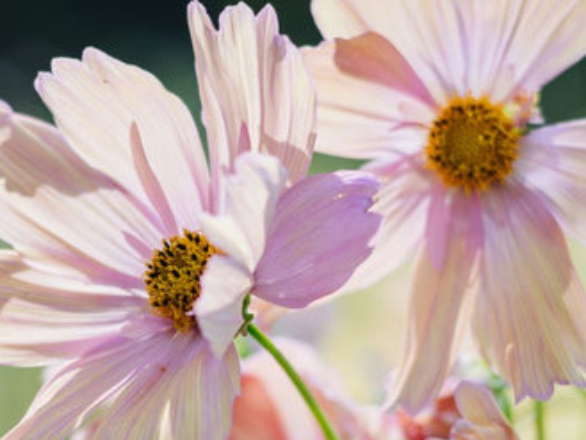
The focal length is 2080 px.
Question: What depth would a depth sensor at the camera report for the flower disc floret at 179,277? (in centimeters) A rough figure will do.
Answer: 30 cm

Question: I want to know how far the pink cosmos flower at 138,255 is from the camera. (in centimeters) A rough figure will do.
Answer: 30 cm

Question: I'd like to know the distance between the ruffled petal at 9,309 and the pink cosmos flower at 138,255. (in centimeters) A rough figure will do.
Answer: 2 cm

